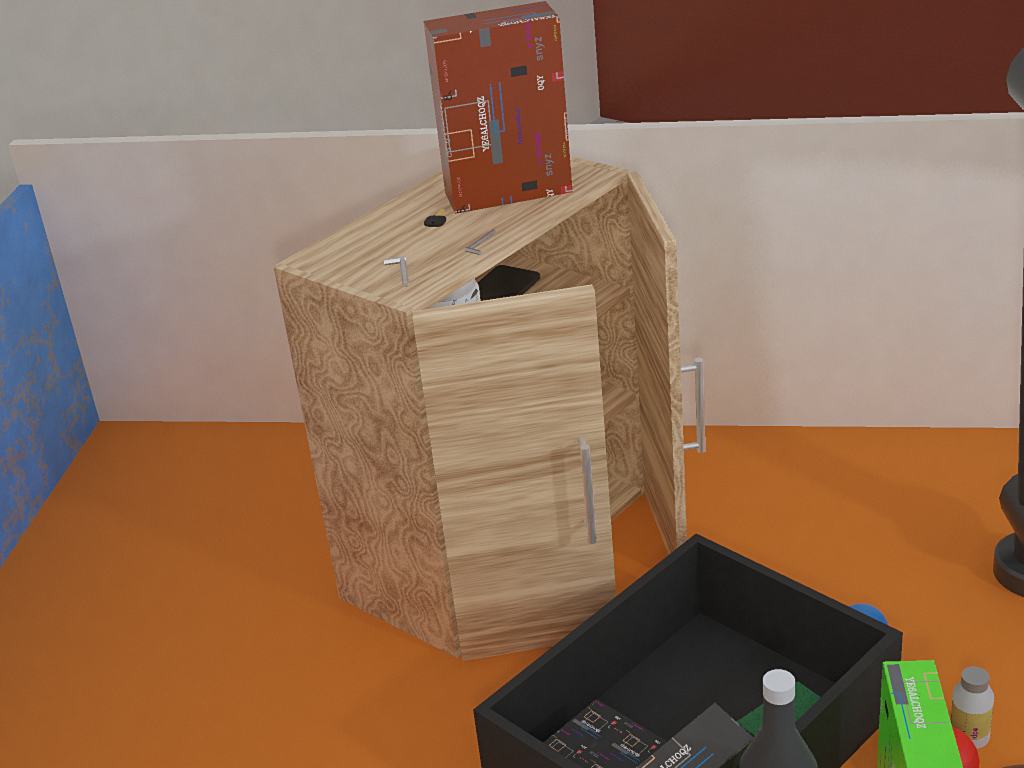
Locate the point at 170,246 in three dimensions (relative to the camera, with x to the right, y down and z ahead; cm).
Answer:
(-52.2, -21.0, 227.9)

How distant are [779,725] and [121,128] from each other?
278.9 centimetres

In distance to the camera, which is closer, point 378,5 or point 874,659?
point 874,659

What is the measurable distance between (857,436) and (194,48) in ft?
7.50

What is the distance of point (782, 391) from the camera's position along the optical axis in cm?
225.8

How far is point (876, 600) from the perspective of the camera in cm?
193.8

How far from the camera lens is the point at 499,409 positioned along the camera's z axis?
1.72 metres

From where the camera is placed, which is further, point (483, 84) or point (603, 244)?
point (603, 244)

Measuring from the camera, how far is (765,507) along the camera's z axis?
2.12 metres

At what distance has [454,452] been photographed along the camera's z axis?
1.74 meters

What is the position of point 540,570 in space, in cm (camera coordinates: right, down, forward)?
(3.5, 23.1, 184.8)

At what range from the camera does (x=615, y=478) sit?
7.203 ft

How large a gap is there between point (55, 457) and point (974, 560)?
1379mm

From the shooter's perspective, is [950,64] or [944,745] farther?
[950,64]

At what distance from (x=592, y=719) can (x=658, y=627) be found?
205 mm

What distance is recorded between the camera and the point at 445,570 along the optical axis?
1.84 meters

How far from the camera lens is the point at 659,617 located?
6.148 ft
